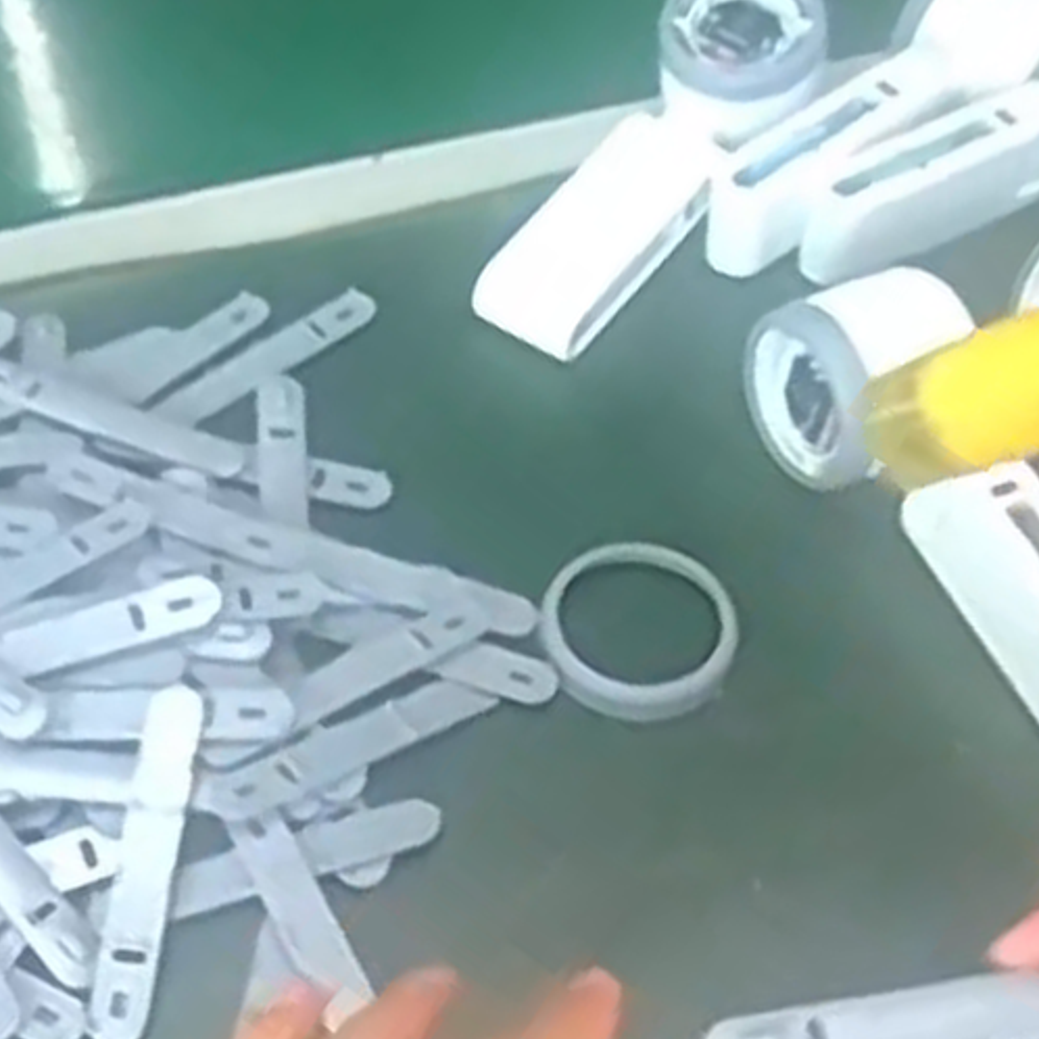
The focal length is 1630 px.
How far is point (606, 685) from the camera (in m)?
0.482
